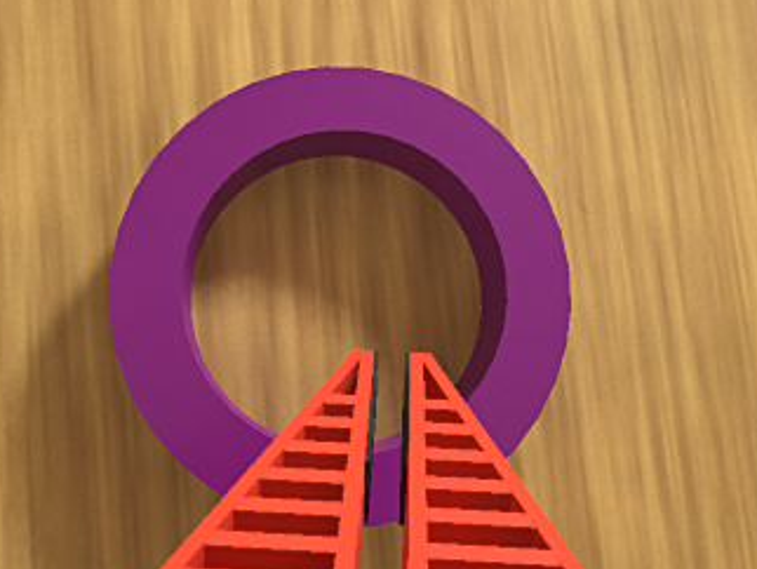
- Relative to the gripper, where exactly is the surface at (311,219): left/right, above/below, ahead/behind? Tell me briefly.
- About 2.3 cm left, 0.1 cm up and 6.5 cm forward.
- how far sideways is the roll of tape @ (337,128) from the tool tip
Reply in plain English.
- 1.5 cm left to line up with the roll of tape @ (337,128).
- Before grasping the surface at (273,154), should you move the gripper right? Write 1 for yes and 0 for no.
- 0
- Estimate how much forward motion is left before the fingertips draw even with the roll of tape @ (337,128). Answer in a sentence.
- It's 5.9 cm.
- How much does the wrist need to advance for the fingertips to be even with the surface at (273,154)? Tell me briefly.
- Still 5.9 cm.
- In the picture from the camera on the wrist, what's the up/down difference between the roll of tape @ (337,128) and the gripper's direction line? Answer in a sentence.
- Move 2.9 cm up.
